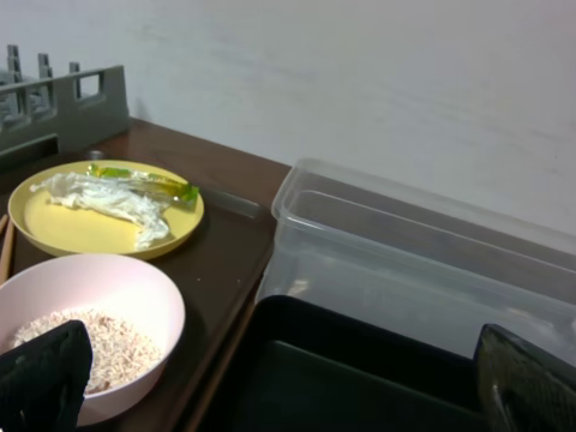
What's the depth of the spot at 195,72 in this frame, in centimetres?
I'd estimate 60.5 centimetres.
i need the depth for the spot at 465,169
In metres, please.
Around 0.564 metres.
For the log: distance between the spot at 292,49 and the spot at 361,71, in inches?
Approximately 4.1 inches.
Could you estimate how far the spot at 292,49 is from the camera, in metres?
The depth is 0.556 metres.
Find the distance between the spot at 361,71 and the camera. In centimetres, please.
I'd estimate 54.5 centimetres.
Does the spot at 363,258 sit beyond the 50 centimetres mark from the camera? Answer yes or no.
No
